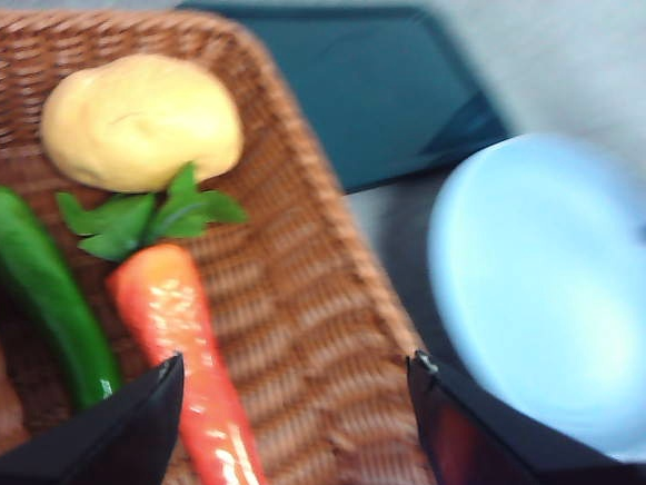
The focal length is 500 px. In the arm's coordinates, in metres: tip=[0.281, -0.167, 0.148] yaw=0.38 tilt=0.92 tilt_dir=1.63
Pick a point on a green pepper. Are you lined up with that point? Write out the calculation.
Green pepper: at (29, 285)
Going straight down, the gripper lands at: (199, 446)
Offset right in the image ≈ -0.080 m
Offset up in the image ≈ 0.055 m
Image right, in the arm's axes = (cos(yaw), sin(yaw)) = (cos(0.38), sin(0.38)) = (0.929, 0.371)
Image up, in the arm's axes = (-sin(yaw), cos(yaw)) = (-0.371, 0.929)
Move = offset right · image right + offset up · image up = -0.080 · (0.929, 0.371) + 0.055 · (-0.371, 0.929) = (-0.095, 0.021) m
Goal = tip + move = (0.281, -0.167) + (-0.095, 0.021) = (0.186, -0.146) m
Length of the move = √((-0.095)² + 0.021²) = 0.097 m
Lined up (within 0.02 m)? 0.097 ≥ 0.02, so no
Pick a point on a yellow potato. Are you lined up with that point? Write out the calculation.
Yellow potato: at (140, 122)
Going straight down, the gripper lands at: (199, 446)
Offset right in the image ≈ -0.050 m
Offset up in the image ≈ 0.128 m
Image right, in the arm's axes = (cos(yaw), sin(yaw)) = (cos(0.38), sin(0.38)) = (0.929, 0.371)
Image up, in the arm's axes = (-sin(yaw), cos(yaw)) = (-0.371, 0.929)
Move = offset right · image right + offset up · image up = -0.050 · (0.929, 0.371) + 0.128 · (-0.371, 0.929) = (-0.094, 0.100) m
Goal = tip + move = (0.281, -0.167) + (-0.094, 0.100) = (0.187, -0.067) m
Length of the move = √((-0.094)² + 0.100²) = 0.137 m
Lined up (within 0.02 m)? 0.137 ≥ 0.02, so no
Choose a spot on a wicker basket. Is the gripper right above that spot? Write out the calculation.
Wicker basket: at (312, 278)
Going straight down, the gripper lands at: (199, 446)
Offset right in the image ≈ 0.046 m
Offset up in the image ≈ 0.081 m
Image right, in the arm's axes = (cos(yaw), sin(yaw)) = (cos(0.38), sin(0.38)) = (0.929, 0.371)
Image up, in the arm's axes = (-sin(yaw), cos(yaw)) = (-0.371, 0.929)
Move = offset right · image right + offset up · image up = 0.046 · (0.929, 0.371) + 0.081 · (-0.371, 0.929) = (0.013, 0.092) m
Goal = tip + move = (0.281, -0.167) + (0.013, 0.092) = (0.294, -0.075) m
Length of the move = √(0.013² + 0.092²) = 0.093 m
Lined up (within 0.02 m)? 0.093 ≥ 0.02, so no
